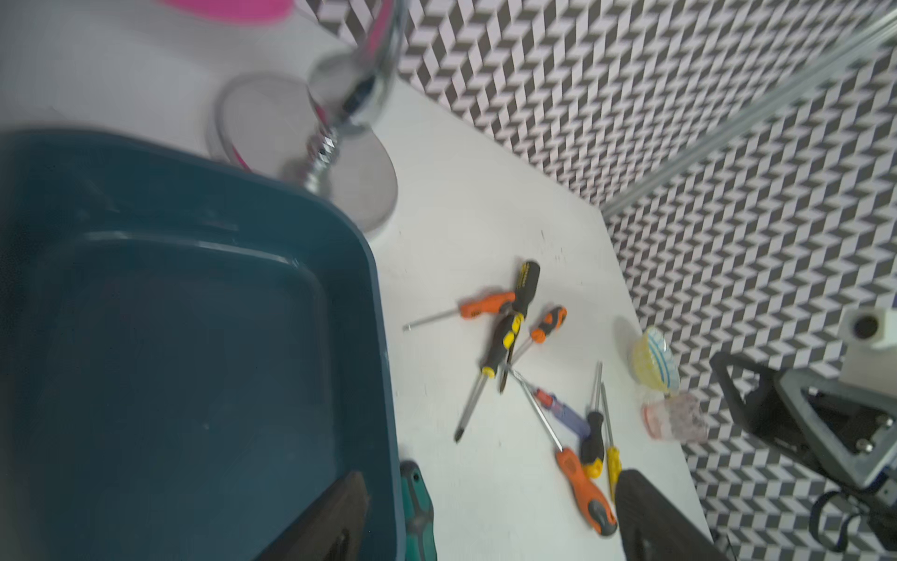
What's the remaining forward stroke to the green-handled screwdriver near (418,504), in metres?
roughly 0.072 metres
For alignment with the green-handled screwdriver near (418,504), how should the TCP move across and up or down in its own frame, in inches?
left by 1.5 inches and down by 5.2 inches
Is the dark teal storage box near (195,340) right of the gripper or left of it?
left
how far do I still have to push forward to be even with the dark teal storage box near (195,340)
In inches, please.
roughly 3.9 inches
